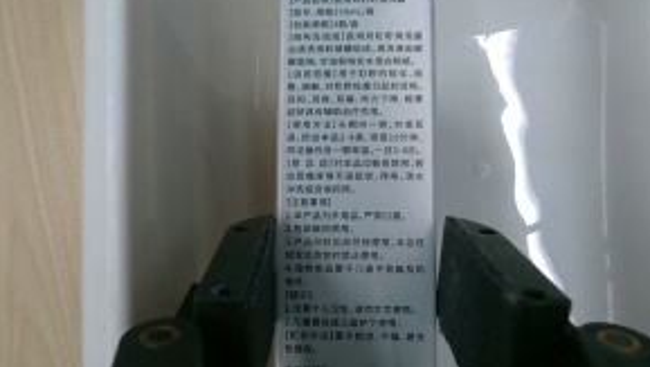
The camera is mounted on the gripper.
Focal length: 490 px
farther from camera: the point at (410, 278) or the point at (507, 34)? the point at (507, 34)
For the log: distance between the point at (507, 34) and the point at (410, 278)? A rough figure will do. Don't use digits. fifteen centimetres
How much farther than the point at (311, 327) is the point at (14, 109) from the camera? A rough figure will do. Don't use digits. thirteen centimetres
Does the point at (502, 142) lie farther from the camera than the point at (338, 226)? yep
In this picture, how far from the camera is the point at (581, 350)? A rough figure will do. Don't use digits. six centimetres
The point at (581, 350) is how far from the point at (338, 226)? A rough figure will do. Don't use digits. four centimetres
Measure the straight-line distance from the point at (311, 327) to the point at (502, 142). A rough figure will do. Don't use digits. fourteen centimetres
